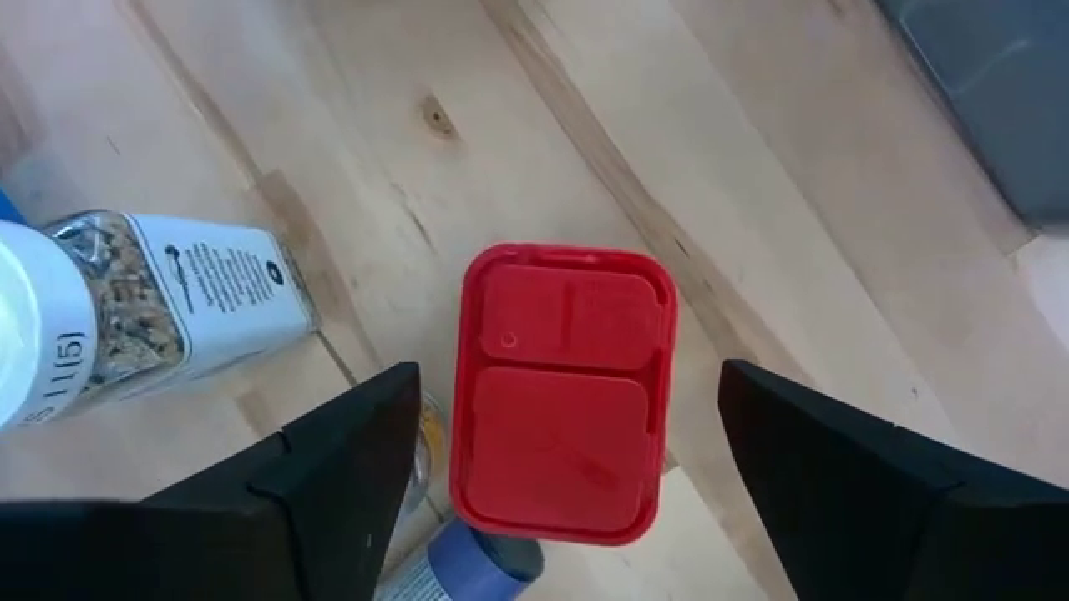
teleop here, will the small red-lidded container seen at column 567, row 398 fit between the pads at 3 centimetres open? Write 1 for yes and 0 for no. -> 0
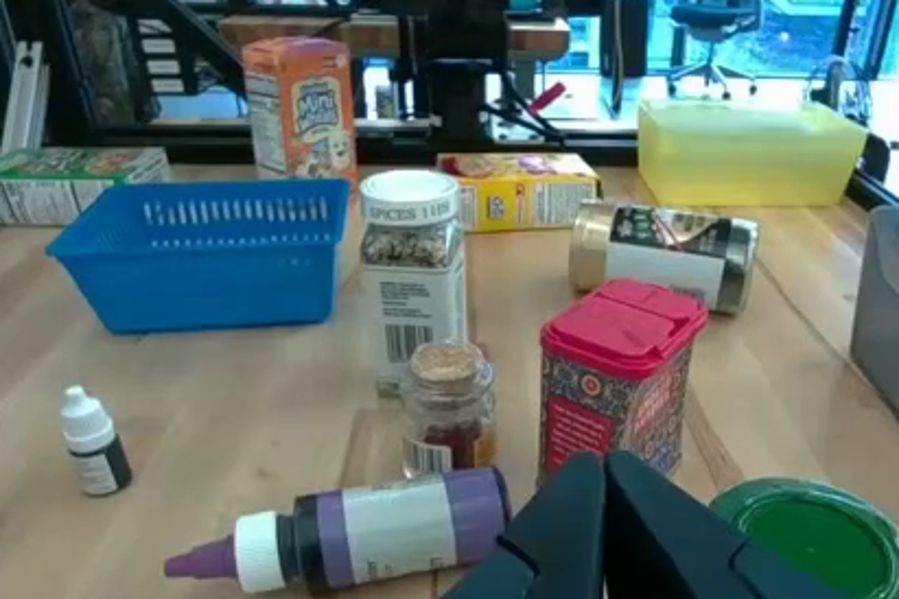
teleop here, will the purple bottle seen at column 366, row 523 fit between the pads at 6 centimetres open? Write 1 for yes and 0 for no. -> 1
